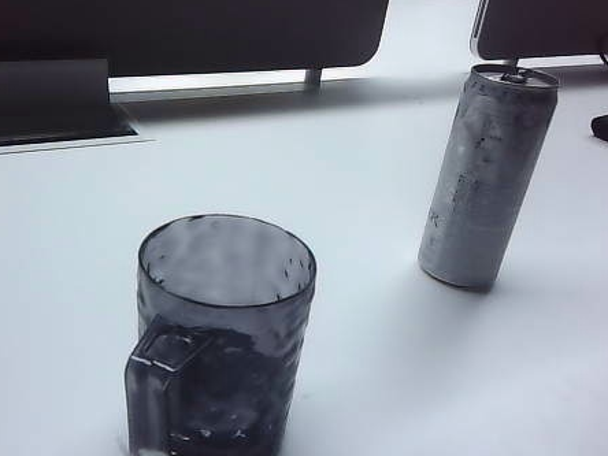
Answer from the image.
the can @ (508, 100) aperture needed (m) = 0.055
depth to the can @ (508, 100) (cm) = 37.1
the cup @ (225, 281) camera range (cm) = 30.7
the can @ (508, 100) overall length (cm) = 14.9
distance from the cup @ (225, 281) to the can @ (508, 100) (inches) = 8.1
